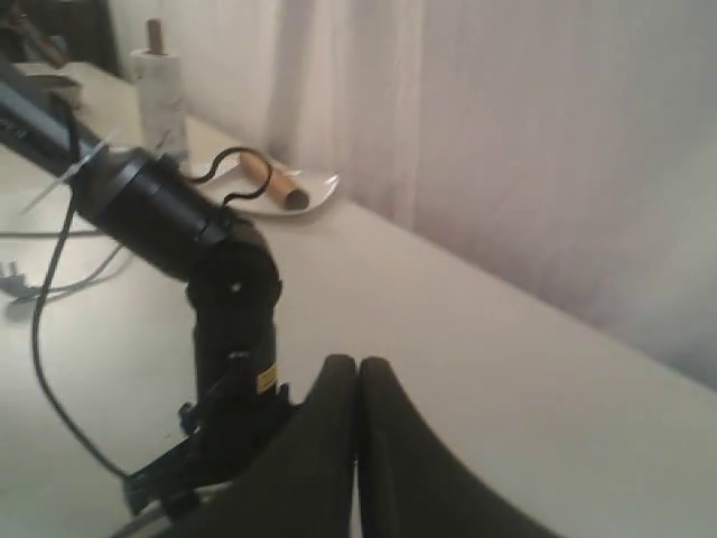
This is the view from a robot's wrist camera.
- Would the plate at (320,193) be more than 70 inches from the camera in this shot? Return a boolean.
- False
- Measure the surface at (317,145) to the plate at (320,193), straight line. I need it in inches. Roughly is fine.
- Roughly 6 inches in a straight line.
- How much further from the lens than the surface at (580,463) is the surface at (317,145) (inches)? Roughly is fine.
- About 21 inches.
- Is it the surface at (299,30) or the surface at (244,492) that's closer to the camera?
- The surface at (244,492) is the nearer one.
